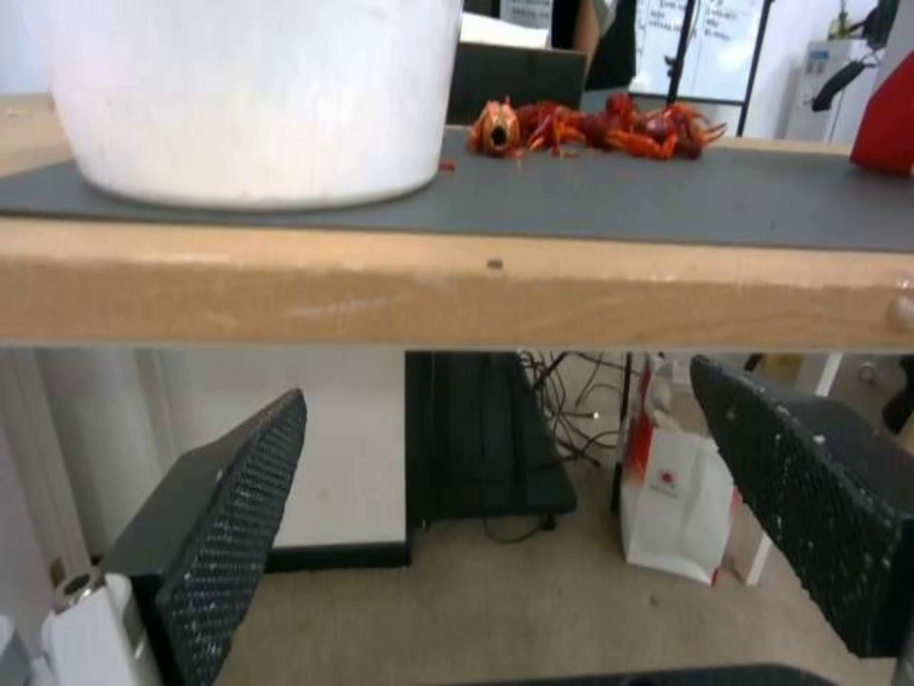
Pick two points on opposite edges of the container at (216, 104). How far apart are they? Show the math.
Actual size ~ 17.2 cm
Edges: (56, 104), (446, 104)
Size in pixels = 446 - 56 = 390 px
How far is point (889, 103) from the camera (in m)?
0.469
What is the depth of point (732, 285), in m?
0.177
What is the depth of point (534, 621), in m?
1.003
